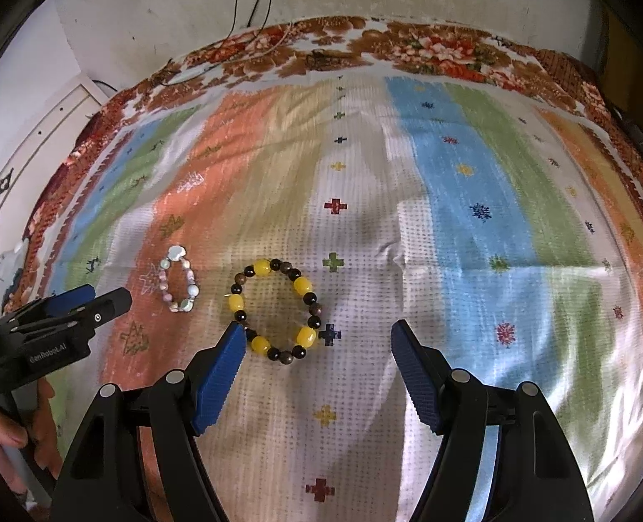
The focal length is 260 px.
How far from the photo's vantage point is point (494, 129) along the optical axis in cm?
27.9

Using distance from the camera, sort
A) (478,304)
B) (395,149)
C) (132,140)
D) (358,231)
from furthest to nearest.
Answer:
(132,140)
(395,149)
(358,231)
(478,304)

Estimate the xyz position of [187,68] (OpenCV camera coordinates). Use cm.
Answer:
(-43.6, -62.9, 57.1)

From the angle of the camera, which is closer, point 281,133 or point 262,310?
point 262,310

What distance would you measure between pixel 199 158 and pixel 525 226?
41.4 centimetres

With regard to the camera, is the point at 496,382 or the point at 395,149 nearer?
the point at 496,382

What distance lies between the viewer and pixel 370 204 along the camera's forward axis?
22.3 centimetres

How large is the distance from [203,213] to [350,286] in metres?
0.180

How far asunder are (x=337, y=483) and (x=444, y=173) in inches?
11.41

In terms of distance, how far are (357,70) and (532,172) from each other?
373 millimetres

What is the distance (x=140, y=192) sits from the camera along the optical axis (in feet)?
1.010

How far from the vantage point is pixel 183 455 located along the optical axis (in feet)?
0.136

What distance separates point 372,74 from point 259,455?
0.575 meters

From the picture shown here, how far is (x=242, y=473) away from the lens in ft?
0.422

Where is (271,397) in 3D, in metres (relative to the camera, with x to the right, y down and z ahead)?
(-0.035, 0.095, 0.158)

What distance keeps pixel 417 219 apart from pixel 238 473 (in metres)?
0.248

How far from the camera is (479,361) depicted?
0.491 feet

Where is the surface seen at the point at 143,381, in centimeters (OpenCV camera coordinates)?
(-16.1, 10.8, 17.1)

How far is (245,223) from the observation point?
0.236 m

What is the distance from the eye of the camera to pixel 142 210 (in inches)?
10.98

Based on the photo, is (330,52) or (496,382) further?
(330,52)

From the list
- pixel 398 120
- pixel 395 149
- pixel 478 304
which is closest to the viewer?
pixel 478 304

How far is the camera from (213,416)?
6.7 cm
